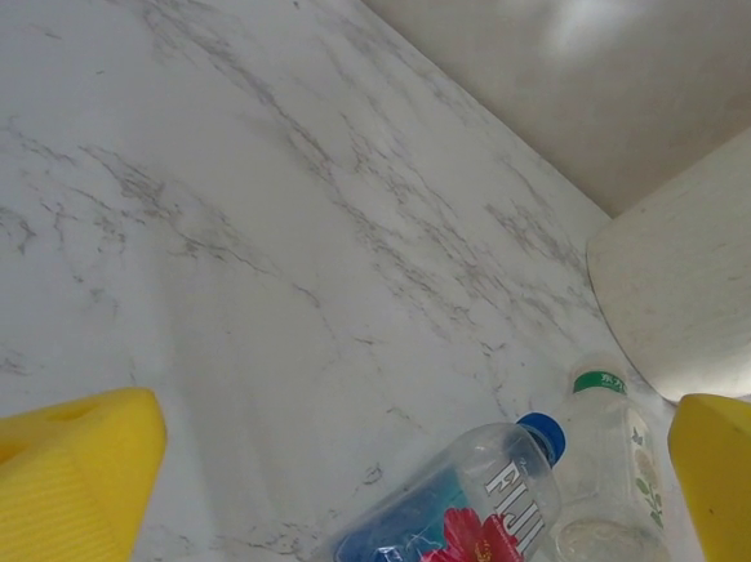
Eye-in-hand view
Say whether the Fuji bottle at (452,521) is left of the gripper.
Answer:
No
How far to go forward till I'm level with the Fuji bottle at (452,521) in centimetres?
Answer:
5.2 cm
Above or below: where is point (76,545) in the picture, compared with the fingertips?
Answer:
Below
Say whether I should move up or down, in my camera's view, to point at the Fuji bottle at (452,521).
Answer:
Down
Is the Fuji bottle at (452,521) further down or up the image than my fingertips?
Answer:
Down
